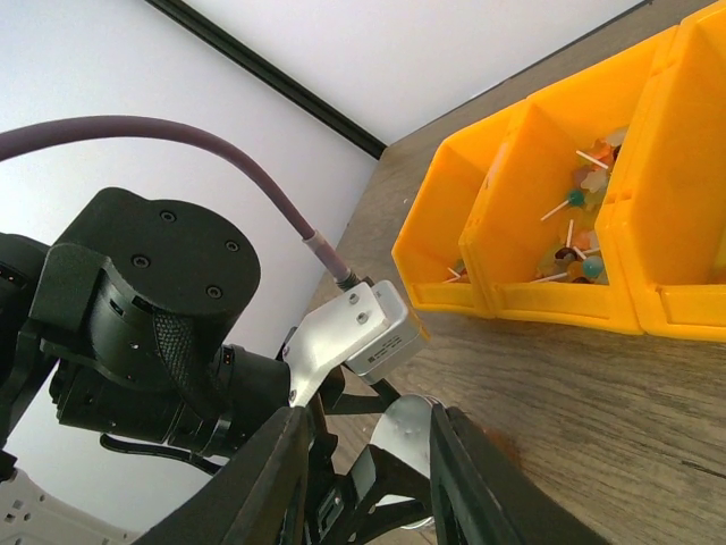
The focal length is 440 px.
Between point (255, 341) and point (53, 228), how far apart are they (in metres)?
0.398

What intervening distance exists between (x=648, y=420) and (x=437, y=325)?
0.235 metres

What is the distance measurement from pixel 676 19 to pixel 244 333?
2.545ft

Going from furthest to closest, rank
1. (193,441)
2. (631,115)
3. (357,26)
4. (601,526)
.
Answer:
(357,26)
(631,115)
(601,526)
(193,441)

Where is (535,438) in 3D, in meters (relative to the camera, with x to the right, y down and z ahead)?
(0.120, 0.114, 0.301)

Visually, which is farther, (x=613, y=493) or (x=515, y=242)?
(x=515, y=242)

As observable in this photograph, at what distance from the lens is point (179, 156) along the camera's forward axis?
0.823 m

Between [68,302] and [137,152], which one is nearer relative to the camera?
[68,302]

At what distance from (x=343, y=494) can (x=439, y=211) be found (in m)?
0.317

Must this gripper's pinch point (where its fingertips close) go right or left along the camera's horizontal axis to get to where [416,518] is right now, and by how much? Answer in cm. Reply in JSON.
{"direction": "right", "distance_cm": 3.0}

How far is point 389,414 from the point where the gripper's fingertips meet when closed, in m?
0.237

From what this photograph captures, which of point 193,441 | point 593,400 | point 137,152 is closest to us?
point 193,441

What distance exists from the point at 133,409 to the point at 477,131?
1.219 ft

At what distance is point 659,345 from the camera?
0.260 metres

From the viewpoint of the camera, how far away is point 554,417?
0.297 meters

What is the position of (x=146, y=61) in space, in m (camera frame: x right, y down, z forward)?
(-0.391, -0.384, 0.801)

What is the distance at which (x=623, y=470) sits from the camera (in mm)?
244

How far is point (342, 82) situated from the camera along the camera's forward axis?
82.7 cm

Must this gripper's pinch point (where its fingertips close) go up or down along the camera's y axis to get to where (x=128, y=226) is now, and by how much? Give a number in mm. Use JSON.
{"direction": "up", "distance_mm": 51}

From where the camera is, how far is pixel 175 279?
157 millimetres

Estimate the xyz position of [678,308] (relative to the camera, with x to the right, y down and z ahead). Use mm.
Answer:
(159, 18, 219)

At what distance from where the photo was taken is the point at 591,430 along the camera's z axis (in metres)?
0.270

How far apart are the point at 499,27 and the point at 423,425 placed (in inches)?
20.20

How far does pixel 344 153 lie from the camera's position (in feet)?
3.145

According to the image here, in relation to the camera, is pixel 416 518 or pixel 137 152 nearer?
pixel 416 518

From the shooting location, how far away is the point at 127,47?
0.789m

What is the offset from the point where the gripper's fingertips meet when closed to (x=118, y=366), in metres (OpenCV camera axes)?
(-0.096, 0.002, 0.076)
